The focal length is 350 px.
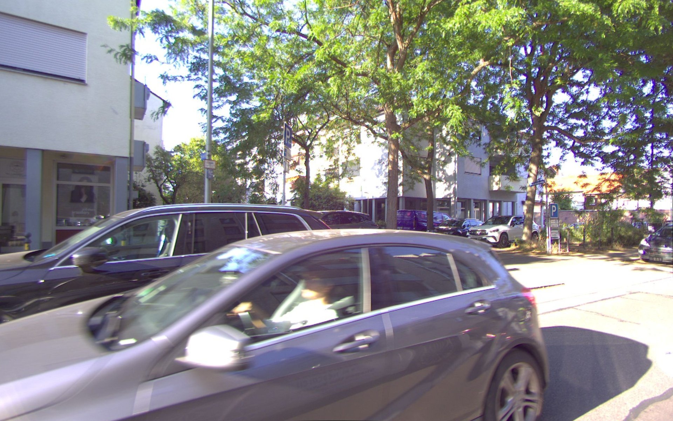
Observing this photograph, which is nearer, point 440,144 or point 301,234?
point 301,234

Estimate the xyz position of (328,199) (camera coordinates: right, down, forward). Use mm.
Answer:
(-934, -1138, 29682)

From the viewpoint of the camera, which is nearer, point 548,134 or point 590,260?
point 590,260

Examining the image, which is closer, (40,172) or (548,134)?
(40,172)

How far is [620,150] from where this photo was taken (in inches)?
699

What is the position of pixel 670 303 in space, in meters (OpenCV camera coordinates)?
(6.06, 1.60, 6.30)

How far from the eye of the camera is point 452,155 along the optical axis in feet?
87.1

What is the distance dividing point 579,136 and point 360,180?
656 inches

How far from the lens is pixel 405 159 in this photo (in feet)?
71.9

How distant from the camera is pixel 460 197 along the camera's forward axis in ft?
99.9

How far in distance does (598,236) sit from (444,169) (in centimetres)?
1099

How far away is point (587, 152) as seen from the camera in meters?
18.3

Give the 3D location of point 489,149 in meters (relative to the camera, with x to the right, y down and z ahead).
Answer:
(10.85, -4.38, 24.95)

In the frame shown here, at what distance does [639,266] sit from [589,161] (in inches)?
273

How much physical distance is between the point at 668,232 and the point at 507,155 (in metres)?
11.1

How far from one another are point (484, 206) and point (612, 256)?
16.1 metres

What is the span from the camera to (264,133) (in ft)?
34.5

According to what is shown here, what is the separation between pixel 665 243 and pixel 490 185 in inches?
645

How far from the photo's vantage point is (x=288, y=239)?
117 inches

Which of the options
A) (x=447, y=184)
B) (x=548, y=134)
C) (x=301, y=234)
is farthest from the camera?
(x=447, y=184)

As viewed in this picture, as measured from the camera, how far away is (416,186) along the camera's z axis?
27.2 m

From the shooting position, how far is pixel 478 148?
28.4 meters

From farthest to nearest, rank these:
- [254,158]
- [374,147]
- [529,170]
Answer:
[374,147] → [529,170] → [254,158]
